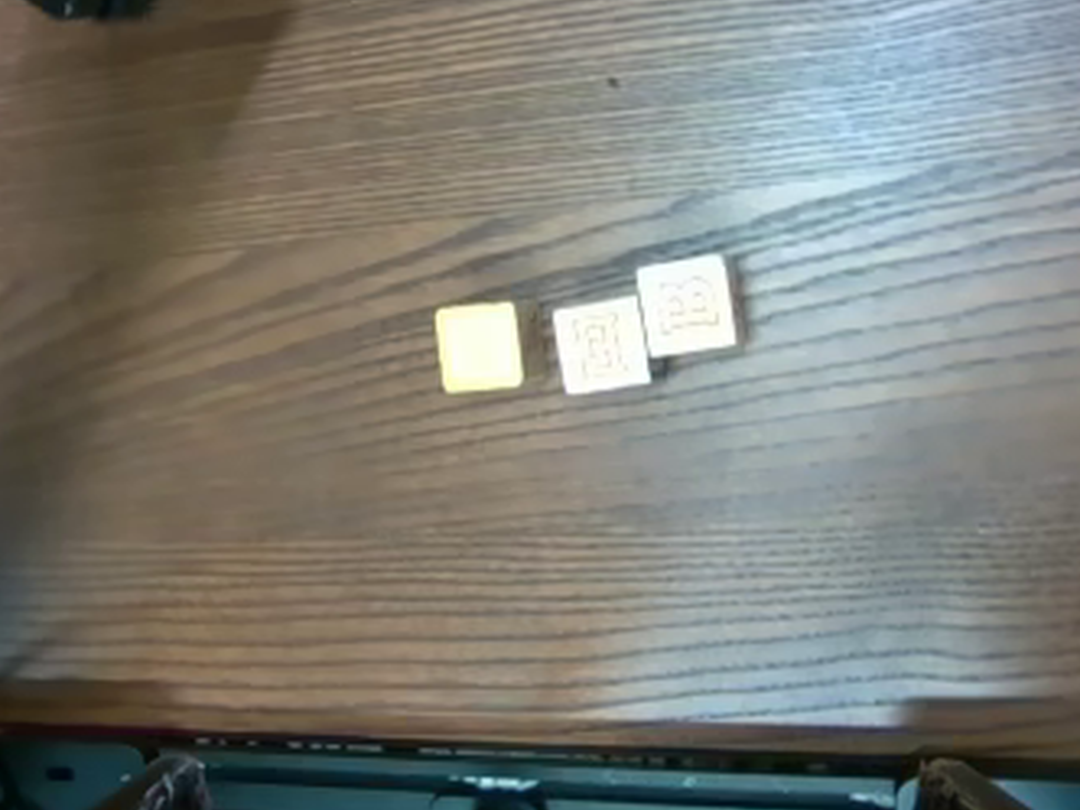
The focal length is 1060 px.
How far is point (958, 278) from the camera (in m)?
0.351
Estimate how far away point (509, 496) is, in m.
0.409
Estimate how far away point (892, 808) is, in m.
0.352
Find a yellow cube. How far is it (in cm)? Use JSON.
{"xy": [479, 326], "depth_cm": 37.4}
